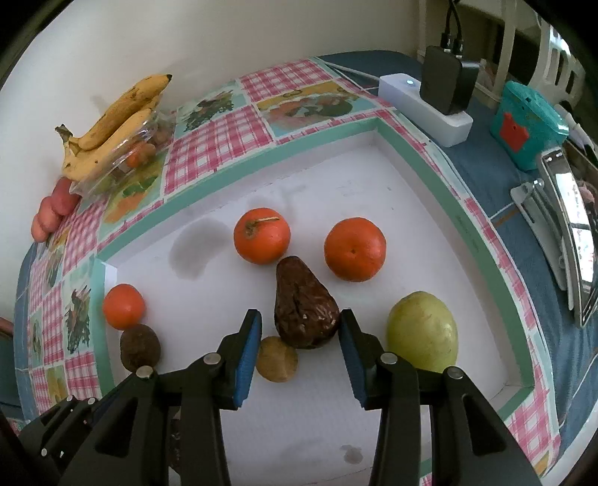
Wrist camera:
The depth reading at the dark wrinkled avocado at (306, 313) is 10.5 centimetres.
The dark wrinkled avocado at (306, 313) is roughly 3.0 centimetres across.
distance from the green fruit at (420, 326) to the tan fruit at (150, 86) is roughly 36.6 centimetres
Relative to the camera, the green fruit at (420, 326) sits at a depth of 9.0 centimetres.
